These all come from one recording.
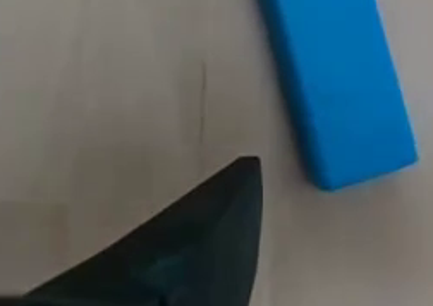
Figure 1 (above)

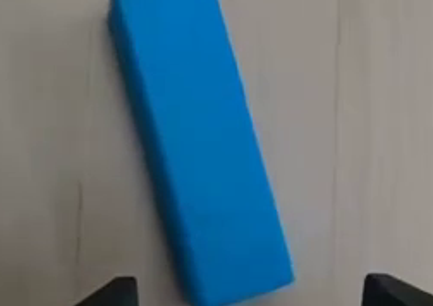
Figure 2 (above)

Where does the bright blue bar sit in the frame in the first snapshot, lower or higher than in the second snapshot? higher
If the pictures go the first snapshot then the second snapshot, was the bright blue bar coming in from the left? no
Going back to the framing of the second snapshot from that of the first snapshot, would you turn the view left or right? right
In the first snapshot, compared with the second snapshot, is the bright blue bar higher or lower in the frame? higher
